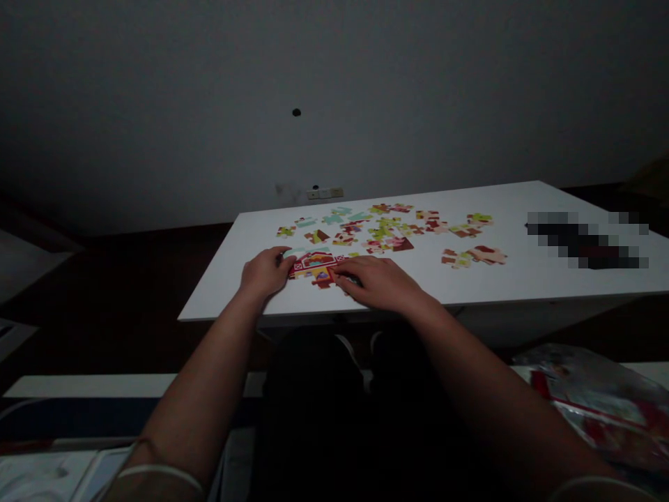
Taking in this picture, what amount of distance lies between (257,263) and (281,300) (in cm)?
10.2

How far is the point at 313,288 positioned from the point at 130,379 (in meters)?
0.634

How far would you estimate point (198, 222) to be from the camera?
63.68 inches

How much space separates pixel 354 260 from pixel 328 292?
8.9 centimetres

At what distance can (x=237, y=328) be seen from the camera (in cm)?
31.0

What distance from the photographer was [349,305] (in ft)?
1.214

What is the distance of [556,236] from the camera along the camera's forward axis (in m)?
0.461

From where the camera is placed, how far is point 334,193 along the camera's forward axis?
1489 millimetres

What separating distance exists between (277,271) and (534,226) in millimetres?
543

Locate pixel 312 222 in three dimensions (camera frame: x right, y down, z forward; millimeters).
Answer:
(-61, -104, 585)

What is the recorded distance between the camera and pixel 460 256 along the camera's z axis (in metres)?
0.430

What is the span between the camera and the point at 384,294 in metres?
0.327

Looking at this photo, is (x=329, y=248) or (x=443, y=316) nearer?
(x=443, y=316)

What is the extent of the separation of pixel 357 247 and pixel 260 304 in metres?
0.250

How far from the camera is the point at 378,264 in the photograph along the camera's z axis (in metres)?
0.377

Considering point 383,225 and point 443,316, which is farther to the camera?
point 383,225

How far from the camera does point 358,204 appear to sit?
0.632m

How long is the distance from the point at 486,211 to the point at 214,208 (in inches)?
63.56

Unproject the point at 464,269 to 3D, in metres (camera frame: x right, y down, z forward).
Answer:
(0.234, 0.043, 0.409)

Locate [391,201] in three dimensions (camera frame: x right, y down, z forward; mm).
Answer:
(161, -186, 623)

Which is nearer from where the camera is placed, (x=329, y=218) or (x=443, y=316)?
(x=443, y=316)
